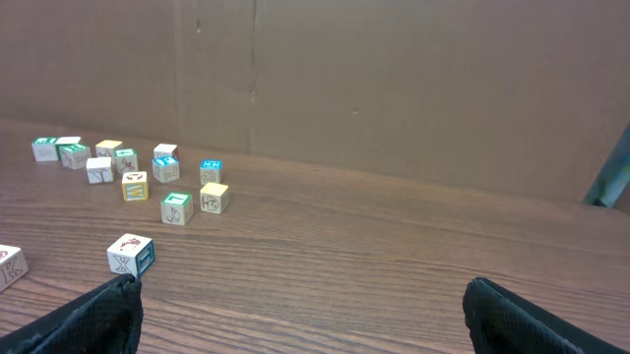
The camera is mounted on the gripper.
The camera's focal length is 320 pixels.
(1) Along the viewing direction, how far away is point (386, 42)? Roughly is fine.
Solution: The depth of point (386, 42) is 53 cm.
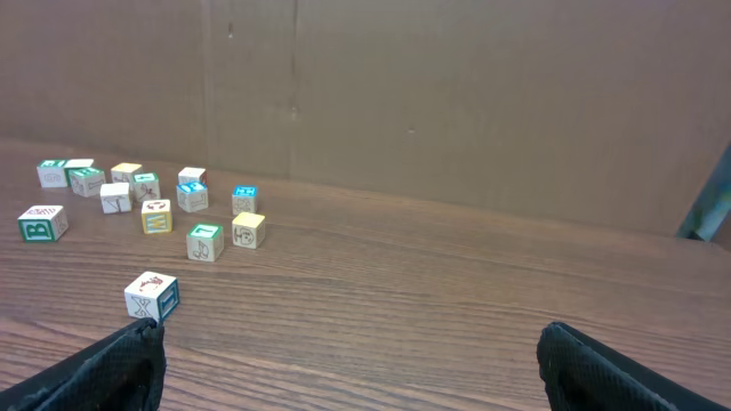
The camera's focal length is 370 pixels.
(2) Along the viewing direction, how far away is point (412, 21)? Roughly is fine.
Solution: The depth of point (412, 21) is 53 cm.
